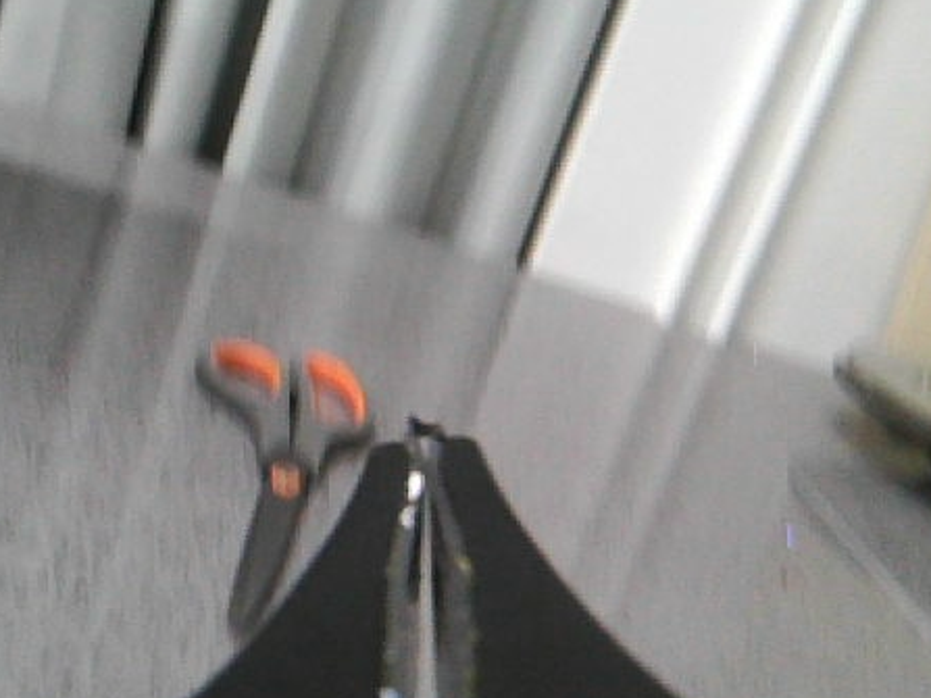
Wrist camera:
Q1. Looking down the gripper's axis, how far ahead of the tips is the scissors? Tell me briefly.
A1. Approximately 27.5cm.

Q2. gripper to the scissors: go left or go right? Tell me briefly.
A2. Easy: left.

